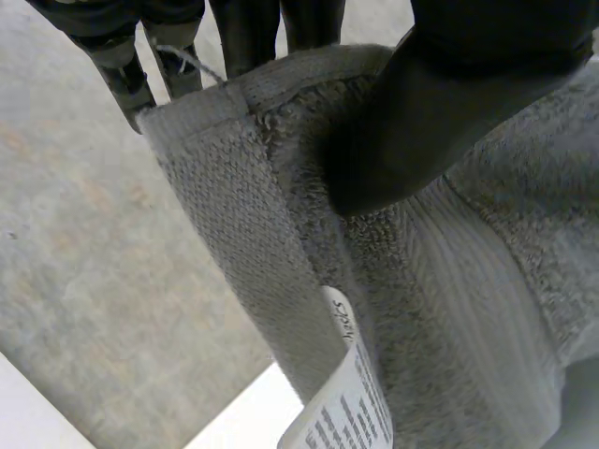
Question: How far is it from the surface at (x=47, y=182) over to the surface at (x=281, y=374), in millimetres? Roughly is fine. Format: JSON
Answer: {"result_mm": 526}

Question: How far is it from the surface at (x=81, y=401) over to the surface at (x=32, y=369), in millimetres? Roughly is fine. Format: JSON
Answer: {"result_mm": 96}

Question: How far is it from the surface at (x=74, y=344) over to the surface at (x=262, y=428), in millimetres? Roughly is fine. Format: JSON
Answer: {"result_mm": 348}

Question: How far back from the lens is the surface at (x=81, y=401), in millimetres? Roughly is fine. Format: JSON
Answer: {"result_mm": 617}

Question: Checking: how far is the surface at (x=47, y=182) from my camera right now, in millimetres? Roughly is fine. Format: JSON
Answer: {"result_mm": 617}

